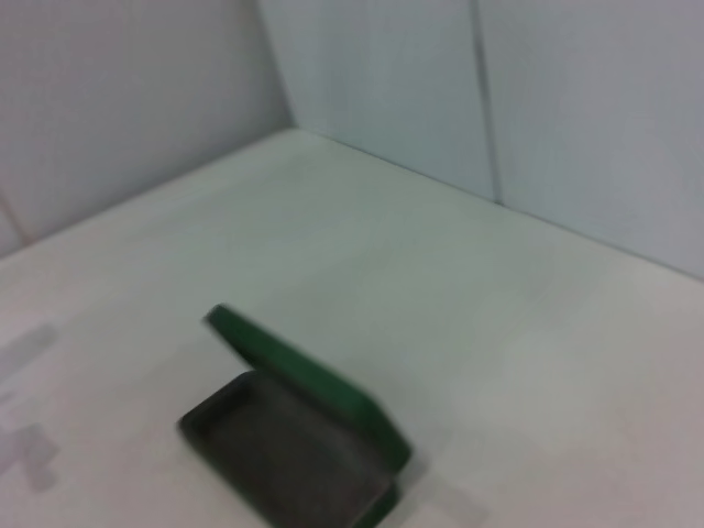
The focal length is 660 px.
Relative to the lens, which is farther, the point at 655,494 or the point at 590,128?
the point at 590,128

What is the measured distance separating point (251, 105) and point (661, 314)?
58.5cm

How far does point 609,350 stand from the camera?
455 millimetres

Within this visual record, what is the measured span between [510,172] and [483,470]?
0.29 meters

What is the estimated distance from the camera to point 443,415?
0.44m

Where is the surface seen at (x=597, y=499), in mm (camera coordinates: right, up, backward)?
(130, -128, -367)

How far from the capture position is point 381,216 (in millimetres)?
672

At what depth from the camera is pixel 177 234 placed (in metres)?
0.73

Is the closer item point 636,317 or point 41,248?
point 636,317

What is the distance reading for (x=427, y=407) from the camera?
1.466 ft

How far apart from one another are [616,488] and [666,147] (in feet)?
0.76

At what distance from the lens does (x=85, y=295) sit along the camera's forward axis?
663mm

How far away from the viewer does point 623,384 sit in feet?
1.41

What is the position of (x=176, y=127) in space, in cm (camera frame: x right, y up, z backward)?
(-22.4, 17.0, -81.9)

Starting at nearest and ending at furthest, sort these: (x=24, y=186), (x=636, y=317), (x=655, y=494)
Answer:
(x=655, y=494)
(x=636, y=317)
(x=24, y=186)

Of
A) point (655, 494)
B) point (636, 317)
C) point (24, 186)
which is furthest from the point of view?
point (24, 186)

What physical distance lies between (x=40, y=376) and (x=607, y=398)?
449mm

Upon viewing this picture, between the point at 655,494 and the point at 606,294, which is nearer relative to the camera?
the point at 655,494

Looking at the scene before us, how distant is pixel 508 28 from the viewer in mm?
504

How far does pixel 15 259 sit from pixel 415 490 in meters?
0.57

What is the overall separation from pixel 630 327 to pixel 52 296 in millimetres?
540

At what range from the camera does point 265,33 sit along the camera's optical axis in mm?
846

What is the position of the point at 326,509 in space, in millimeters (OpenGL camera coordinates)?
(-19, -142, -391)
